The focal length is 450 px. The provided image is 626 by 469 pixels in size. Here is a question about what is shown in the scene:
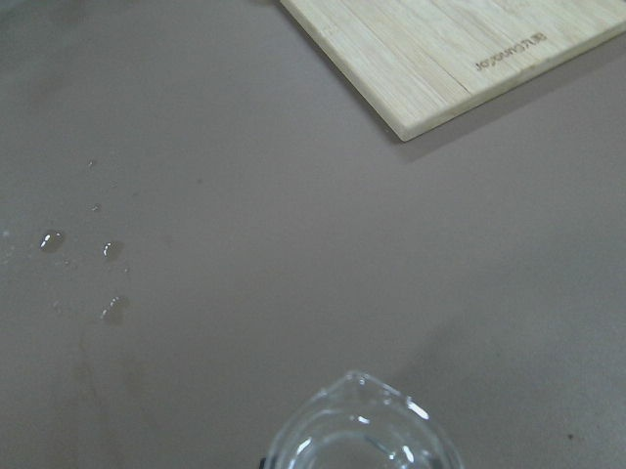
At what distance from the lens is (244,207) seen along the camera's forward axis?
35.7 cm

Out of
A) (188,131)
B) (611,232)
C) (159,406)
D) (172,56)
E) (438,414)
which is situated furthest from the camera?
(172,56)

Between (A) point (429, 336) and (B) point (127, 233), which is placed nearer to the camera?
(A) point (429, 336)

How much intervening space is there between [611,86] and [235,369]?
0.370 metres

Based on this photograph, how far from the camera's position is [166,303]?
12.72 inches

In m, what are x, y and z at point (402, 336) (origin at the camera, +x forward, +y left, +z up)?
(0.289, -0.056, -0.066)

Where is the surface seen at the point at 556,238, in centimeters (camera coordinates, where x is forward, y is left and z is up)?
(30.9, -16.5, -0.4)

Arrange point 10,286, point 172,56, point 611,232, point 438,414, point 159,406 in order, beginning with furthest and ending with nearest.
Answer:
point 172,56, point 10,286, point 611,232, point 159,406, point 438,414

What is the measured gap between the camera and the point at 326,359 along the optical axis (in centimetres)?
28.8

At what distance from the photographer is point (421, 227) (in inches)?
12.90

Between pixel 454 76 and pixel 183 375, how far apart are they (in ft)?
1.025

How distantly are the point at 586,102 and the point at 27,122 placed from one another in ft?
1.671

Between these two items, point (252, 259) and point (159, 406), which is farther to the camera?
point (252, 259)

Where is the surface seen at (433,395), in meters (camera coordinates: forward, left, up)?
(0.269, -0.071, -0.096)

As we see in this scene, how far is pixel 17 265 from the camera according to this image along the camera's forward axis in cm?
35.8

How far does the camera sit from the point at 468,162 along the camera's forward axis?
351 mm

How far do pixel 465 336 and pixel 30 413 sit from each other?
0.937ft

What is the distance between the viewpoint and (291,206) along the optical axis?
352mm

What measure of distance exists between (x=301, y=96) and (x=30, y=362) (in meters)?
0.301

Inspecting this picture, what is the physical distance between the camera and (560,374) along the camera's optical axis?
0.870ft

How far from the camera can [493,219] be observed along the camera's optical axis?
1.060 feet

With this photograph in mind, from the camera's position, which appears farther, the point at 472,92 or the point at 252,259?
the point at 472,92

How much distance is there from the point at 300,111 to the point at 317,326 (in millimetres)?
199
